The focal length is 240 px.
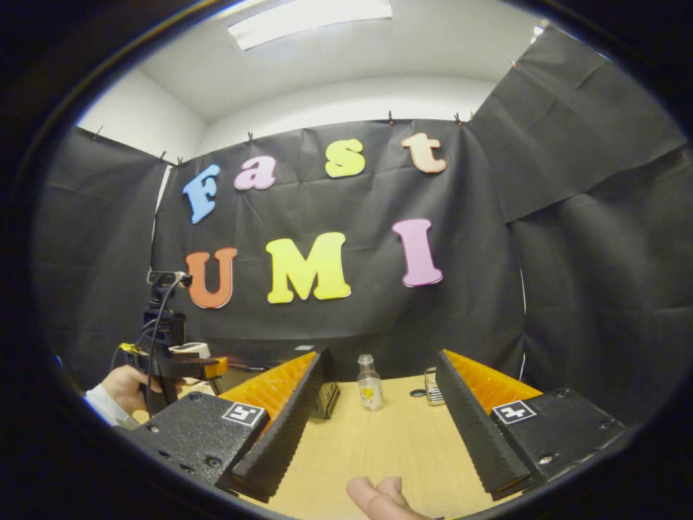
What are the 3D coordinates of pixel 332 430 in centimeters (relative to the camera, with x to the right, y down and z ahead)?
(-5.3, 47.2, 42.3)

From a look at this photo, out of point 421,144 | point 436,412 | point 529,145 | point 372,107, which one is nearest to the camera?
point 436,412

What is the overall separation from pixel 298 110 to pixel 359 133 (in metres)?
1.034

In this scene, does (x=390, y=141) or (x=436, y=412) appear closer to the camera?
(x=436, y=412)

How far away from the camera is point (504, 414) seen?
5.4 centimetres

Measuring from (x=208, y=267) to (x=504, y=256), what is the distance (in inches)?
52.76

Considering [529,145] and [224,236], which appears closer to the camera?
[529,145]

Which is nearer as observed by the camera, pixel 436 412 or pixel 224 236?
pixel 436 412

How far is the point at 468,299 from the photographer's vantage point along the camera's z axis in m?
0.797

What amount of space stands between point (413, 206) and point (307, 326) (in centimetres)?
71.5

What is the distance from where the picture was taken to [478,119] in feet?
2.951

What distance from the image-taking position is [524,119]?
0.560m

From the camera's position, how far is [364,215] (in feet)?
3.151

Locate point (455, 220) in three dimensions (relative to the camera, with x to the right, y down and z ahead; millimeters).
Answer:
(456, -192, 886)

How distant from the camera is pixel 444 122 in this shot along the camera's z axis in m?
1.039

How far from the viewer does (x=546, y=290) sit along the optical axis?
1.909 ft

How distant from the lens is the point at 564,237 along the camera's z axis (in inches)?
19.51

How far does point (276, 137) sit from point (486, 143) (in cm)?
114.0

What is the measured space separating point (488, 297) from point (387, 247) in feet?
1.535

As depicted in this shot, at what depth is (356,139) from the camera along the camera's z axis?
1.067m

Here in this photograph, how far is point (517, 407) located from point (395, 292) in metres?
0.813

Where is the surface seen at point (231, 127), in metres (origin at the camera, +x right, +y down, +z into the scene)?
(-1.202, -1.482, 1.727)

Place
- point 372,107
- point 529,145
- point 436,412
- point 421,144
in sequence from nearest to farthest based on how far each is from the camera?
point 436,412, point 529,145, point 421,144, point 372,107
